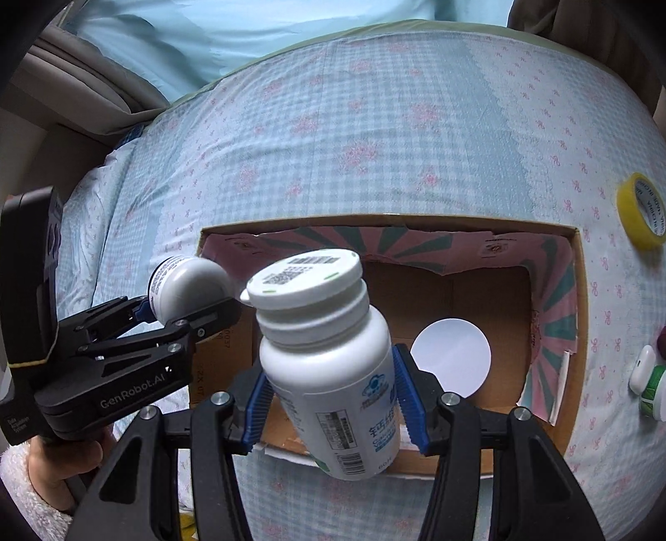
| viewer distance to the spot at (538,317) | 0.171 meters |
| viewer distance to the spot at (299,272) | 0.088 meters |
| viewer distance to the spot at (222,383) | 0.229 meters |
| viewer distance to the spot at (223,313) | 0.145 meters |
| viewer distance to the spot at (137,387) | 0.075 meters |
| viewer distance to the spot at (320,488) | 0.230 meters |
